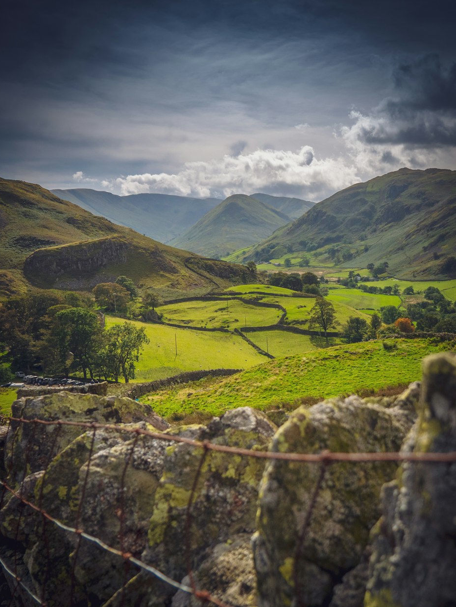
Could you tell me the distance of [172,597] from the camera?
6896 millimetres

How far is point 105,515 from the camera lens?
27.4 ft

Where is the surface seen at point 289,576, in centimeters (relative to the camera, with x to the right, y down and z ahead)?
(82, 369, 486)

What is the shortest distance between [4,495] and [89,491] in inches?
197

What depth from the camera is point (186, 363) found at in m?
74.3

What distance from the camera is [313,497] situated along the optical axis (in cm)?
506

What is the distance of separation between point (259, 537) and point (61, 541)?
19.7 ft

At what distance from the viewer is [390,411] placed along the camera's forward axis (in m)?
6.61

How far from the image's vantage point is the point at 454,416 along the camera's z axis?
13.3 ft

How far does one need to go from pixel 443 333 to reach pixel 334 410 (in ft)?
148

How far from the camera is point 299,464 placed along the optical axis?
5350mm

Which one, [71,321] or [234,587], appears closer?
[234,587]

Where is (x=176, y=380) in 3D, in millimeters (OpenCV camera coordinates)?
(-8300, 12606, 59156)

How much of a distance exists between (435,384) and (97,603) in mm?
8315

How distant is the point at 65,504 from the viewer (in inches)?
354

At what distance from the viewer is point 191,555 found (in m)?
6.95

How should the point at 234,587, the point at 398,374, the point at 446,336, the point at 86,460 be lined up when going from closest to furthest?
the point at 234,587 → the point at 86,460 → the point at 398,374 → the point at 446,336

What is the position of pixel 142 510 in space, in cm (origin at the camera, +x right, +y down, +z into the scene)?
(-195, 477, 833)

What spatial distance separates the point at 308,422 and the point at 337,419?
530mm

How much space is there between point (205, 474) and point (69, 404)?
23.8 ft

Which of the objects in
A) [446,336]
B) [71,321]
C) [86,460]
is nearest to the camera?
[86,460]

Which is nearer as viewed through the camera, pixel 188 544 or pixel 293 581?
pixel 293 581

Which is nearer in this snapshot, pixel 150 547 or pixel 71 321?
pixel 150 547
